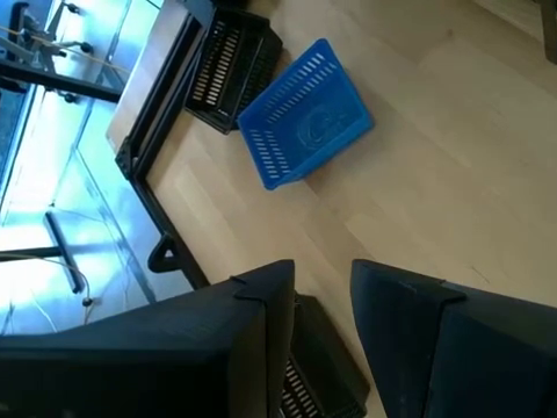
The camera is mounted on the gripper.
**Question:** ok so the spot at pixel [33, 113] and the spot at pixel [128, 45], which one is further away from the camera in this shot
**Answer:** spot at pixel [33, 113]

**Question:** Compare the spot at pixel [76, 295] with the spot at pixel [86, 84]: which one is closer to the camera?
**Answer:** spot at pixel [86, 84]

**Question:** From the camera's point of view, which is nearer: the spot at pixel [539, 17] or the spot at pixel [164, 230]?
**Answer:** spot at pixel [539, 17]

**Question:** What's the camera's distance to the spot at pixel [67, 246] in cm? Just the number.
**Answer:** 322

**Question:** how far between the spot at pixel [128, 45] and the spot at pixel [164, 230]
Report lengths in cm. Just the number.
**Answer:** 235

